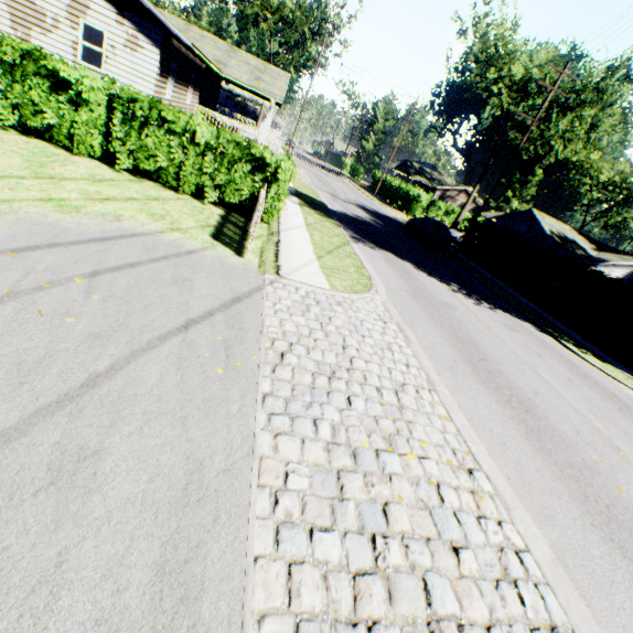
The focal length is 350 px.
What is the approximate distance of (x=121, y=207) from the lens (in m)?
8.41

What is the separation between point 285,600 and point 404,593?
107cm

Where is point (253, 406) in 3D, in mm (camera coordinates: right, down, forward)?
(-778, 1106, 4301)

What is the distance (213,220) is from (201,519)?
899cm

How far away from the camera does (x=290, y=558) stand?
2.87 m

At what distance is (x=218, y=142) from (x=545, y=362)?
12064mm

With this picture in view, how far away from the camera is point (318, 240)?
42.0ft

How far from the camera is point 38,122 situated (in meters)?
10.1

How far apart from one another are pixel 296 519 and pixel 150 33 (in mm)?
19874

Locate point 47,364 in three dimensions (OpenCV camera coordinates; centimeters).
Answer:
(-280, 50, 368)

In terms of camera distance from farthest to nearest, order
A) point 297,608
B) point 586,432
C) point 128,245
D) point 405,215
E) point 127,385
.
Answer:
point 405,215
point 586,432
point 128,245
point 127,385
point 297,608

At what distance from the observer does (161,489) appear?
2991mm

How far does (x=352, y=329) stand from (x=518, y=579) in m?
4.71

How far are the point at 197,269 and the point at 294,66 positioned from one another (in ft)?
186

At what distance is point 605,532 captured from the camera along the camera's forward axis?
4774mm

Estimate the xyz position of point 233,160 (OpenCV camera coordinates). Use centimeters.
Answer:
(-255, -478, 1103)

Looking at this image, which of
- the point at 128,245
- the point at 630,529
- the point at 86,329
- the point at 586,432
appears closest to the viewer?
the point at 86,329

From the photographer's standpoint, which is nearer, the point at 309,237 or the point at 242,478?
the point at 242,478

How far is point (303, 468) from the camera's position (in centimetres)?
374

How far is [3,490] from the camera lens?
2.55 metres

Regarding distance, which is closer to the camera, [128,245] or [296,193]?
[128,245]

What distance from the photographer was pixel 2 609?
2.02m
